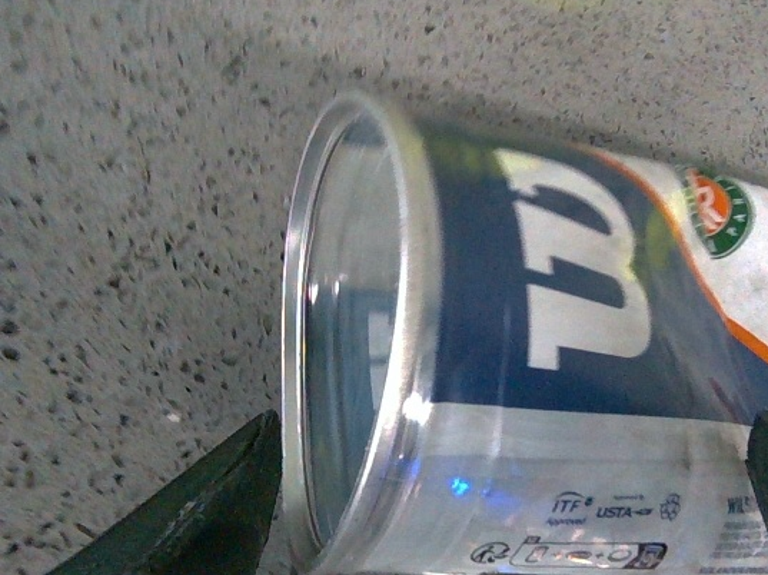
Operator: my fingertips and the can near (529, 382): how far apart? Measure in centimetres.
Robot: 2.3
